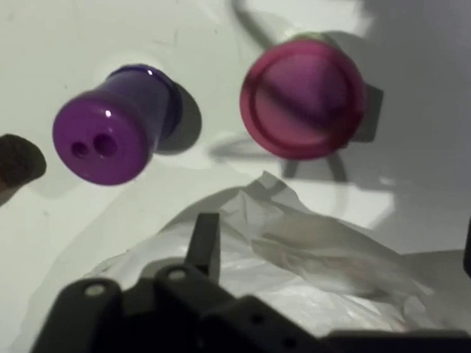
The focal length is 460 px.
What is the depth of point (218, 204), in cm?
28.2
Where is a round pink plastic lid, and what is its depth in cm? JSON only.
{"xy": [304, 98], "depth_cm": 18.8}
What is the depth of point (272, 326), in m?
0.090
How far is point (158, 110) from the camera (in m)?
0.225
